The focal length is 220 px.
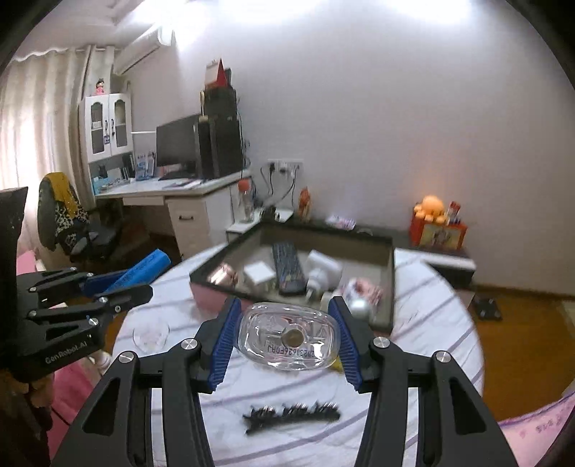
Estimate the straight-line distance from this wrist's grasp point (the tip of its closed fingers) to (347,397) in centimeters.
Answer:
14.3

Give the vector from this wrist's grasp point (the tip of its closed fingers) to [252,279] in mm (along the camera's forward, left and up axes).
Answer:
(206, 48, -14)

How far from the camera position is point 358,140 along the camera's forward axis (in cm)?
113.8

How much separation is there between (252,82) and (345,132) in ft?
2.317

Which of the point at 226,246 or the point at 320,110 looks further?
the point at 320,110

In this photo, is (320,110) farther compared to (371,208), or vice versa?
(371,208)

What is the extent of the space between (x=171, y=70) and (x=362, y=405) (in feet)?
7.384

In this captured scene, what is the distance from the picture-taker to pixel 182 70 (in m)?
1.251

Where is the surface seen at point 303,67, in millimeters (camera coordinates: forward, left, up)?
(1022, -124, 1086)

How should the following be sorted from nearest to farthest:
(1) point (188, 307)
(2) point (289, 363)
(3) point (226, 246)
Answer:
1. (2) point (289, 363)
2. (1) point (188, 307)
3. (3) point (226, 246)

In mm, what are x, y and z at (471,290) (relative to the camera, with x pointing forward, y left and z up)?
(866, -1026, -241)

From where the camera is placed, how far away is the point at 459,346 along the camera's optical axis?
0.201m

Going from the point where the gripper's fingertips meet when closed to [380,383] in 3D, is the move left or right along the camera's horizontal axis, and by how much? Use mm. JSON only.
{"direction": "right", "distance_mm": 29}

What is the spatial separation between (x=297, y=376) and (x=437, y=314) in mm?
225

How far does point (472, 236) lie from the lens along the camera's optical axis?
108.3 centimetres

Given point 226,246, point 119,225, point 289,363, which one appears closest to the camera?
point 289,363

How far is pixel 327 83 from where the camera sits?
40.65 inches

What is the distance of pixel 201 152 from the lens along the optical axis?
1.148 metres

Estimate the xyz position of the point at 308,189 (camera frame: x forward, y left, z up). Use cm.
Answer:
(138.6, -16.1, 36.6)

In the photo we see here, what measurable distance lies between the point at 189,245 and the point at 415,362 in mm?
1321

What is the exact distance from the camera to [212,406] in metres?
0.173

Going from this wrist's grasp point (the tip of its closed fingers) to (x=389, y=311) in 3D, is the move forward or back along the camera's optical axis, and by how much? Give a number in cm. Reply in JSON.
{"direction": "forward", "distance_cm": 10.7}

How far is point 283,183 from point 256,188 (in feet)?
0.681

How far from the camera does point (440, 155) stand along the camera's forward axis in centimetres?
98.0

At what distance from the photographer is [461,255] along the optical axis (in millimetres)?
942

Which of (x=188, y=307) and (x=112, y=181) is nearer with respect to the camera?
(x=188, y=307)

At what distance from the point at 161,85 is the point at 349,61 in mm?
1582
